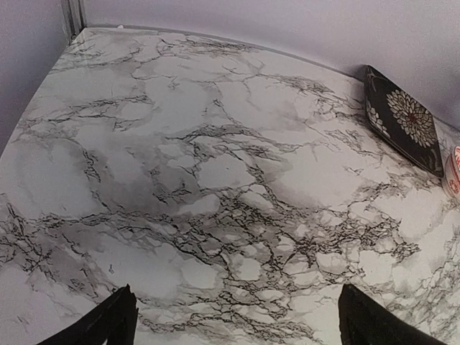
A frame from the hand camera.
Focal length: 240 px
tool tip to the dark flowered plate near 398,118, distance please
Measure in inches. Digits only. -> 17.3
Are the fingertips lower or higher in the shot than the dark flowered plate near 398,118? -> lower
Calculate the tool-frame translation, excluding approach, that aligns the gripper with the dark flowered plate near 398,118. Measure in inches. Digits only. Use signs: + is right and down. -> [11.8, -1.3]
